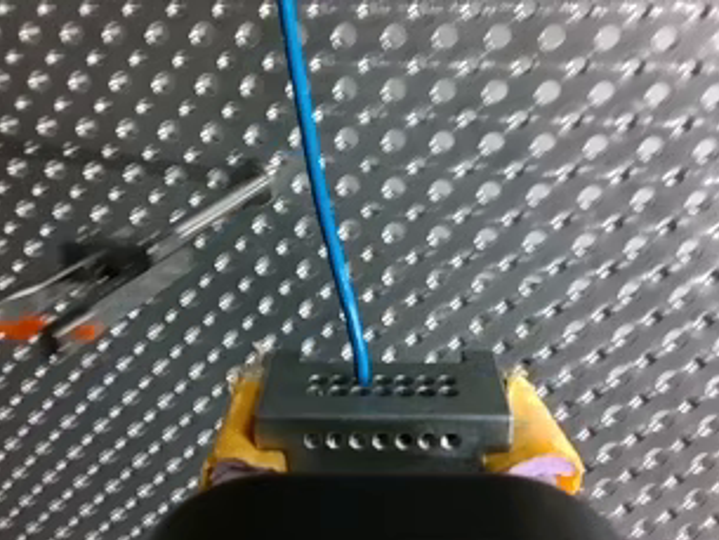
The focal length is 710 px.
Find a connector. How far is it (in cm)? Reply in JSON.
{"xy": [383, 411], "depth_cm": 11.5}
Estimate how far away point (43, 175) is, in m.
0.334
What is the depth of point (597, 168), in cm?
28.0
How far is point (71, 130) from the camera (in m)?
0.322
